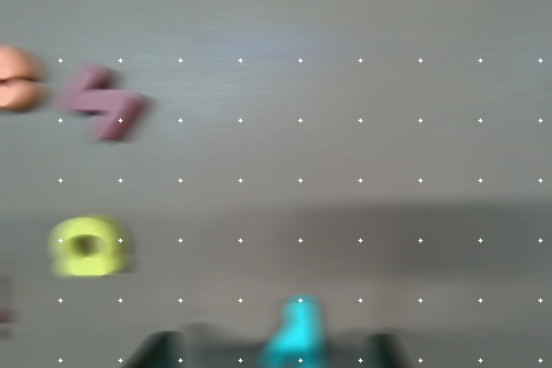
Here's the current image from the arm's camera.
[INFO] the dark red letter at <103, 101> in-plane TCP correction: 2.6 in to the left, 4.1 in up
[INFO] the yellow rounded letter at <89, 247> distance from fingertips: 3.7 in
